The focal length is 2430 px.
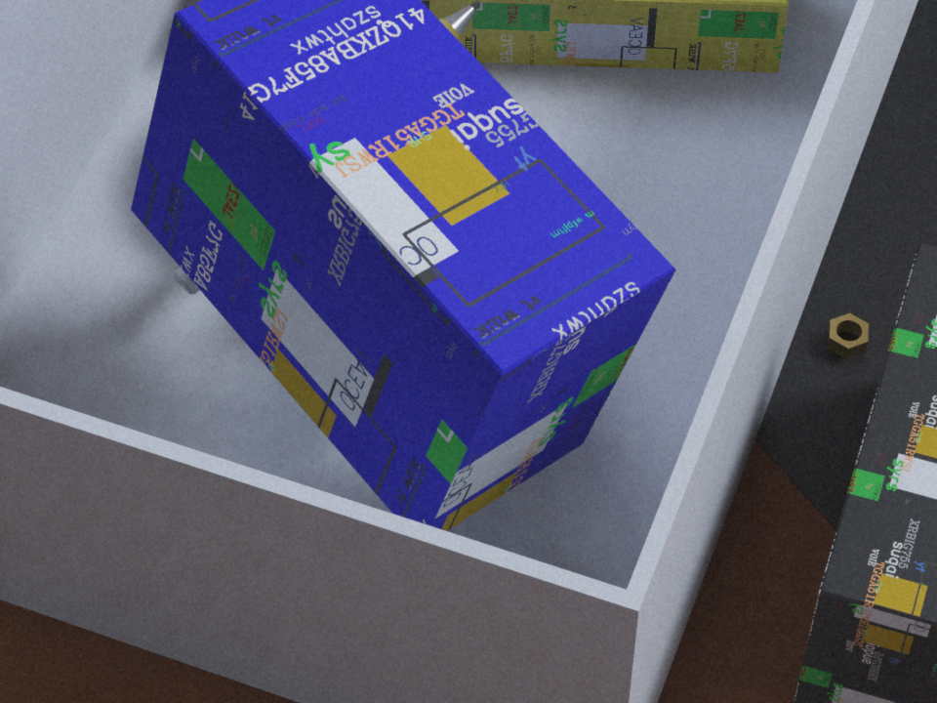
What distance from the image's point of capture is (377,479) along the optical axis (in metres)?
0.712

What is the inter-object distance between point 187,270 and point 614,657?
7.45 inches

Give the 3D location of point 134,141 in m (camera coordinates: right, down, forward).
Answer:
(-0.120, -0.075, 0.870)

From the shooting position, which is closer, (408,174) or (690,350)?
(408,174)

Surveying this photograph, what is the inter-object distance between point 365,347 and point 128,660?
0.141 m

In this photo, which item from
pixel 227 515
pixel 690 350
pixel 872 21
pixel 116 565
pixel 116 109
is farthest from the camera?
pixel 116 109

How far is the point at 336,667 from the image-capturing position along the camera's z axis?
2.342 feet

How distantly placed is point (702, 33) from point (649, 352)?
0.130m

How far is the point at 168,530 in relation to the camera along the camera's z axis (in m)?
0.685

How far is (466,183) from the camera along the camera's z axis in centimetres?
67.1

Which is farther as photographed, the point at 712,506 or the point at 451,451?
the point at 712,506

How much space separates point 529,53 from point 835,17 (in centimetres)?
11.7

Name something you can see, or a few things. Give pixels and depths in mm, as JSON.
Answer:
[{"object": "box", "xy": [393, 242], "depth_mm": 653}]

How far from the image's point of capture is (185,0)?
35.72 inches

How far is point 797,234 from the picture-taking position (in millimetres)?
734

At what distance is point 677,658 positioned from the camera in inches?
29.59

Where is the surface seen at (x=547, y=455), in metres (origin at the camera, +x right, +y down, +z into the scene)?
(0.023, 0.031, 0.727)

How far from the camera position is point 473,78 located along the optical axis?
69.4cm
